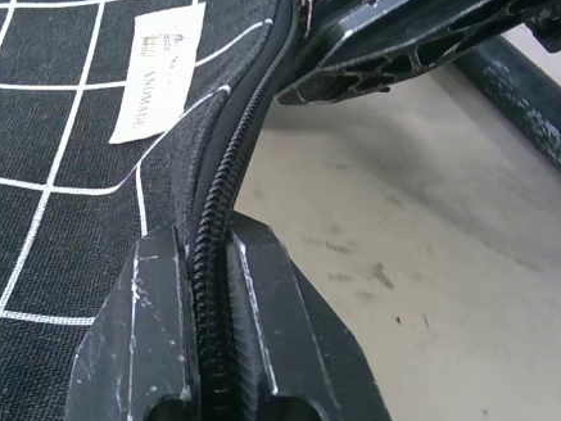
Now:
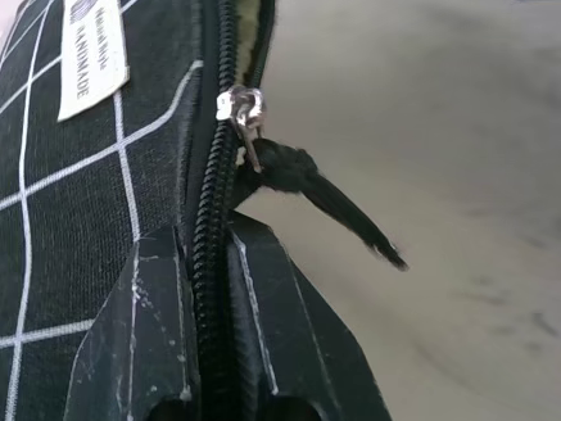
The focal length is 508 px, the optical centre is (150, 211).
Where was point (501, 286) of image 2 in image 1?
[350, 237]
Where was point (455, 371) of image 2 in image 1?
hidden
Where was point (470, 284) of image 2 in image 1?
[320, 231]
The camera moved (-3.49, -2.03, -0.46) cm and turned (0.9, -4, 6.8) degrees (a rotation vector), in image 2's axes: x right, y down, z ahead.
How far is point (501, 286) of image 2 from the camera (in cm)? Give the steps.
Same point in image 1: (350, 237)
Lens distortion: too large to triangulate
Estimated depth ≈ 14.9 cm
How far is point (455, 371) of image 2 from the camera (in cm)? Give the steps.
Same point in image 1: hidden, so can't triangulate
Estimated depth ≈ 13.4 cm
